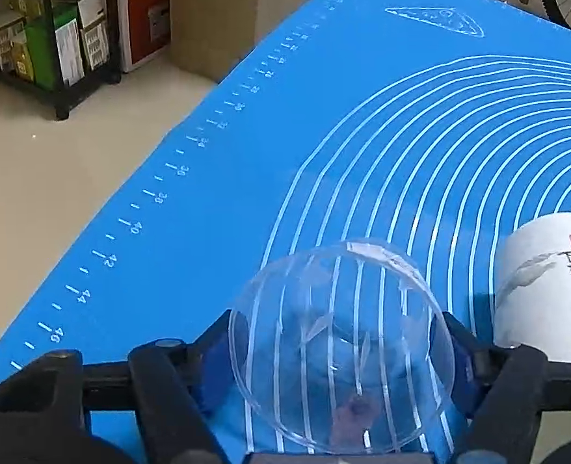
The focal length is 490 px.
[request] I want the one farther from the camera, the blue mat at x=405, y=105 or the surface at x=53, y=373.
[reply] the blue mat at x=405, y=105
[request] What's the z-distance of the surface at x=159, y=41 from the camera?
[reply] about 103.6 cm
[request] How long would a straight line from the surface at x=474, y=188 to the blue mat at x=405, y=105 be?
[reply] about 7.2 cm
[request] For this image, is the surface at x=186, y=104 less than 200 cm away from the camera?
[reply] yes
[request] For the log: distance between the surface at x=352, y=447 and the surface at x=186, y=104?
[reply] about 91.6 cm
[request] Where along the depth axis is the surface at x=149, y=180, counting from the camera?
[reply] about 21.8 cm
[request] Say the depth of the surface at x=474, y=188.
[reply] about 23.3 cm
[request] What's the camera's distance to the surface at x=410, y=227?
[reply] about 21.3 cm
